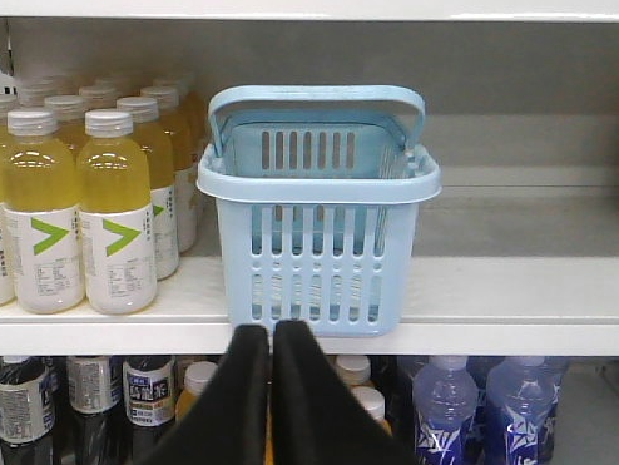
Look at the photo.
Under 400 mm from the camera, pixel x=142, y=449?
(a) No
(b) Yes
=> (a)
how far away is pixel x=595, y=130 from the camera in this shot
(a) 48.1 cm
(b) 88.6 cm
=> (b)
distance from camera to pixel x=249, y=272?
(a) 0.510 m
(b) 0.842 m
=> (a)
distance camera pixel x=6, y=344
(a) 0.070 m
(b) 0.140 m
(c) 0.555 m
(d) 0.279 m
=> (c)
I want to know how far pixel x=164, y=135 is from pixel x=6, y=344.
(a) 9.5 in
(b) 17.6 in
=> (a)
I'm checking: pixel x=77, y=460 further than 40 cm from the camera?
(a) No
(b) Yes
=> (b)
